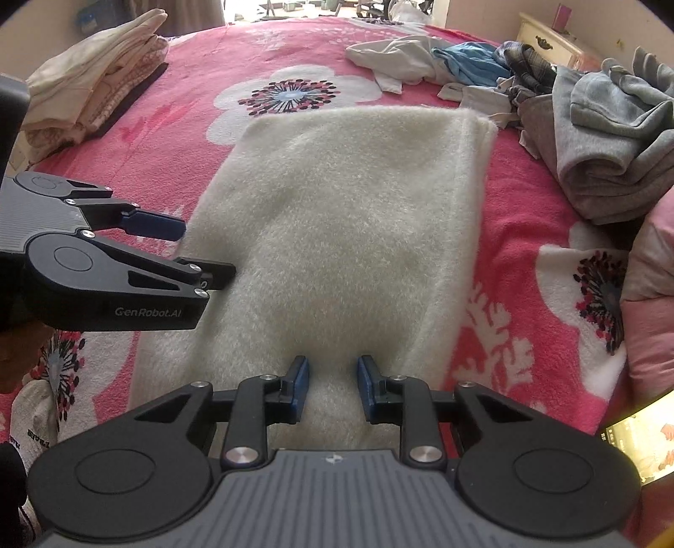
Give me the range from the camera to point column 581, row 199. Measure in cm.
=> 27.5
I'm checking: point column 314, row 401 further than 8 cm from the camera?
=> Yep
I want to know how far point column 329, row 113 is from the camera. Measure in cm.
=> 23.3
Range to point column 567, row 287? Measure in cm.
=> 24.2
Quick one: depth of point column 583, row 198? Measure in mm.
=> 270
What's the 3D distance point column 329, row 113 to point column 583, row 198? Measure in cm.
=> 29.7
